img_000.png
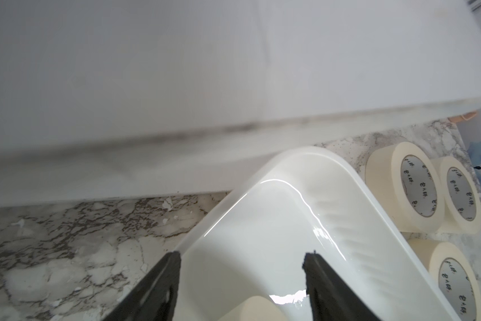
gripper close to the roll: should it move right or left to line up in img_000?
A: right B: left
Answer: A
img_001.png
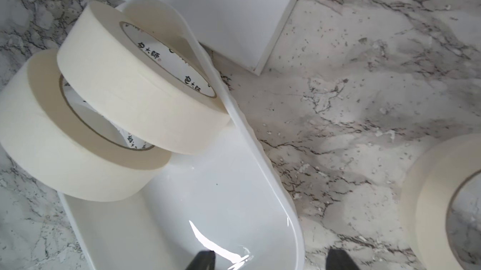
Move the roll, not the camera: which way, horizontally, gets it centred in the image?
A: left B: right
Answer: B
